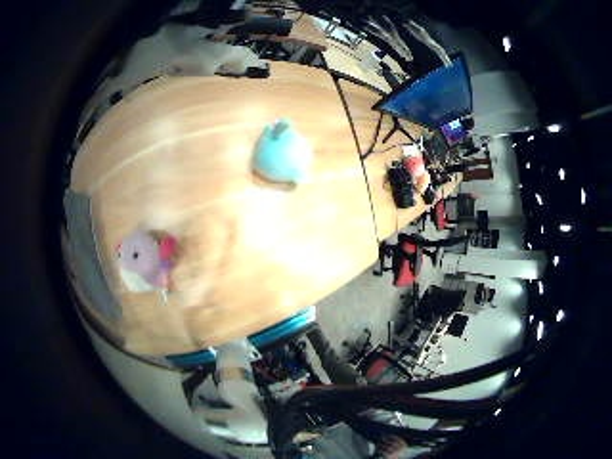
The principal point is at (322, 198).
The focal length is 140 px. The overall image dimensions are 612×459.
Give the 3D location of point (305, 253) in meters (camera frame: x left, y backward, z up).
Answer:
(0.033, -0.347, -0.108)

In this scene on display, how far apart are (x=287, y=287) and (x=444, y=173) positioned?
1.219m

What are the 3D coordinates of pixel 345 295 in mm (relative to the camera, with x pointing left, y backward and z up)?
(-278, -1327, -877)

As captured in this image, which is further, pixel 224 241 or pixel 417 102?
pixel 417 102

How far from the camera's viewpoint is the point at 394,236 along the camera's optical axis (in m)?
1.814

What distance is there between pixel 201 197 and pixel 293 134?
0.730ft

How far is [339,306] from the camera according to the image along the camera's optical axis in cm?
128.5

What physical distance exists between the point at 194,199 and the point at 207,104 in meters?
0.233

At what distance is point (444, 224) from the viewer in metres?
1.761

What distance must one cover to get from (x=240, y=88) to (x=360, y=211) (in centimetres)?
50.1

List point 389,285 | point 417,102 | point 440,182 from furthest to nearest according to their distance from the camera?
point 389,285 > point 440,182 > point 417,102

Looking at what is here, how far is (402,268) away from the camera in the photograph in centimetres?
104.5

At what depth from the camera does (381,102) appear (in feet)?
1.249

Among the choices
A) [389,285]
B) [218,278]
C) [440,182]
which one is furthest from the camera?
[389,285]

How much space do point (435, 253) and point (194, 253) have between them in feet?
5.635

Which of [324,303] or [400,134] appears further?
[324,303]

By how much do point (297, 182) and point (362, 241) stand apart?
280 millimetres

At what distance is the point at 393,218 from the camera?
2.030 feet

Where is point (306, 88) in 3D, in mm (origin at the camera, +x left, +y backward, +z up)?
(36, -366, 385)

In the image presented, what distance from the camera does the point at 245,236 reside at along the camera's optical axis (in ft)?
0.923

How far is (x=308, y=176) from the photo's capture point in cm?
36.1

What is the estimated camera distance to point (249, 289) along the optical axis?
0.906ft

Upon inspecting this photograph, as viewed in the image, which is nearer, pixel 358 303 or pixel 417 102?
pixel 417 102
